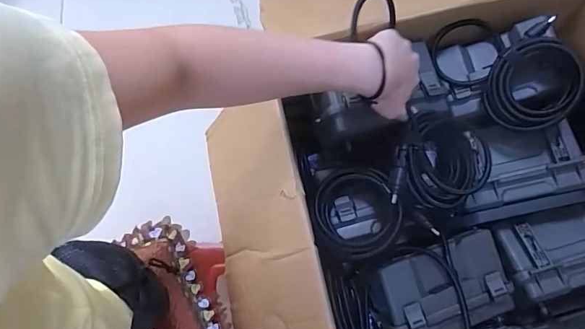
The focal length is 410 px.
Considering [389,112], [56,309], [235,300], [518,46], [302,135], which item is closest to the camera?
[56,309]

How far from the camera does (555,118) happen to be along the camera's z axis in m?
0.490

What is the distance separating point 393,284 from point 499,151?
0.231 metres

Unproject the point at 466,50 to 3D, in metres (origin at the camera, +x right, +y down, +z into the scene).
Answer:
(0.250, -0.163, 0.582)

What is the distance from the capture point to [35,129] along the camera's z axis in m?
0.167

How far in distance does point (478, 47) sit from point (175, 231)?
0.498 meters

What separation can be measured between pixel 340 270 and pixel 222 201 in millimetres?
224

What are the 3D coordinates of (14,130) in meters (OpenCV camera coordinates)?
(-0.106, -0.013, 0.157)

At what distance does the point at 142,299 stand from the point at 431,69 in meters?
0.446

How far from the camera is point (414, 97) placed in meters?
0.530

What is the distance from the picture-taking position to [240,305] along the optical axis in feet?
1.869

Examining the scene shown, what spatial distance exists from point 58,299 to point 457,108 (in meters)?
0.511

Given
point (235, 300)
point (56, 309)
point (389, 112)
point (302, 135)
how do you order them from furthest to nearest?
point (302, 135), point (235, 300), point (389, 112), point (56, 309)

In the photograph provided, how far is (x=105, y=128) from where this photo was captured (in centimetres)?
21.0

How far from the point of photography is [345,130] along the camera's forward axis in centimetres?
50.4

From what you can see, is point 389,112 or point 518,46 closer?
point 389,112

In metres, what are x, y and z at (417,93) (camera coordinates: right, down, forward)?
(0.163, -0.093, 0.530)

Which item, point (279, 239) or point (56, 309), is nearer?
point (56, 309)

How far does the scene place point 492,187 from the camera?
0.528m

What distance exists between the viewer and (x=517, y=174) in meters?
0.526

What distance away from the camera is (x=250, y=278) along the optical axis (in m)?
0.543

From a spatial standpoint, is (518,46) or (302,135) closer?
(518,46)

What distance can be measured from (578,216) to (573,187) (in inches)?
2.19
